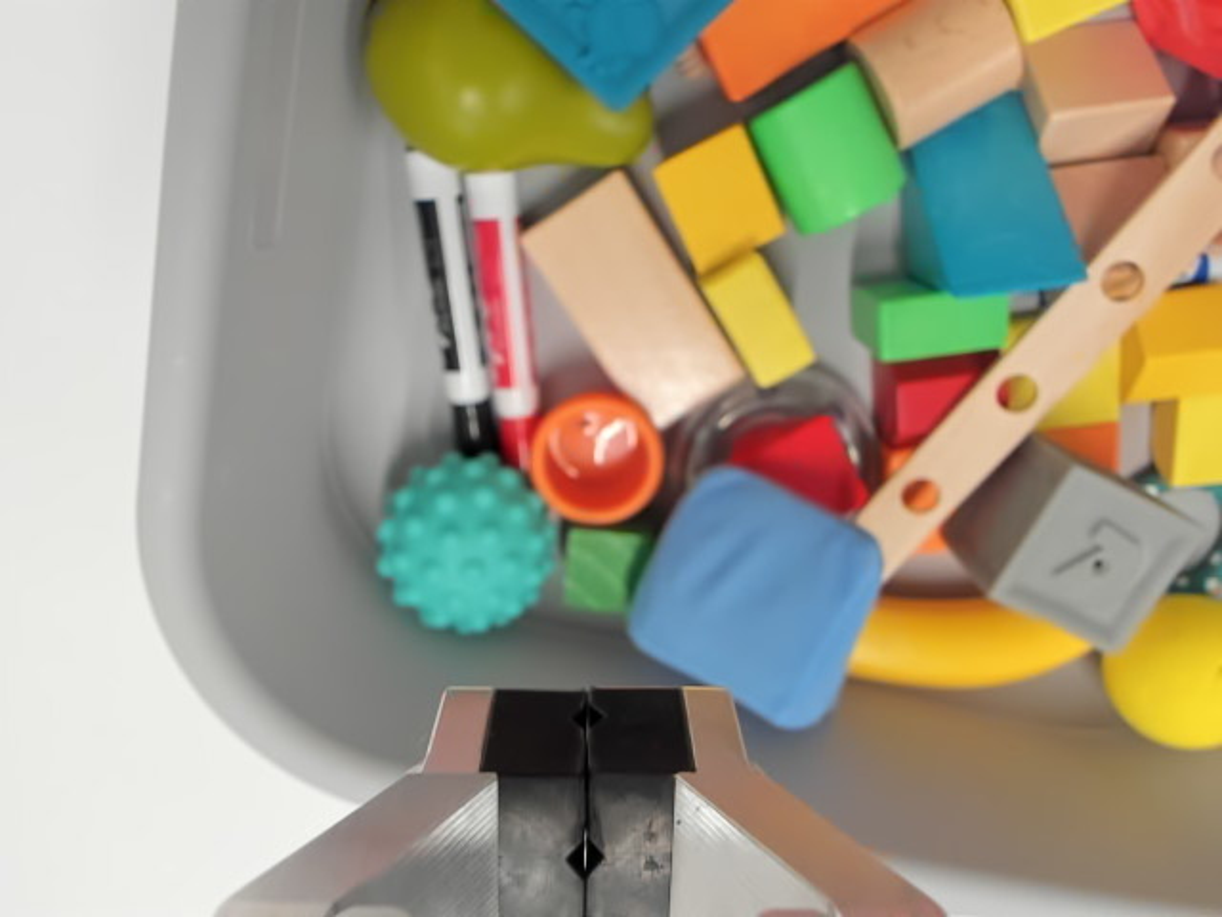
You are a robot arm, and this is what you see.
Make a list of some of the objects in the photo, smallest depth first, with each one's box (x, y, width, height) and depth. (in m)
blue block: [498, 0, 231, 111]; 0.295 m
green pear: [365, 0, 288, 172]; 0.300 m
wooden strip with holes: [857, 118, 365, 463]; 0.323 m
green block: [748, 63, 157, 170]; 0.330 m
gray plastic bin: [139, 0, 1083, 915]; 0.334 m
gray cube: [945, 437, 264, 213]; 0.335 m
blue block: [630, 468, 252, 262]; 0.336 m
blue block: [903, 94, 183, 202]; 0.336 m
yellow block: [653, 124, 132, 151]; 0.338 m
yellow block: [701, 252, 114, 136]; 0.339 m
green block: [852, 281, 158, 82]; 0.342 m
teal spiky ball: [378, 453, 180, 181]; 0.344 m
black marker: [407, 151, 91, 304]; 0.351 m
yellow block: [1121, 285, 101, 118]; 0.352 m
red marker: [466, 172, 74, 298]; 0.354 m
yellow block: [1006, 317, 115, 113]; 0.371 m
green block: [563, 527, 90, 86]; 0.371 m
orange cup: [531, 394, 133, 131]; 0.396 m

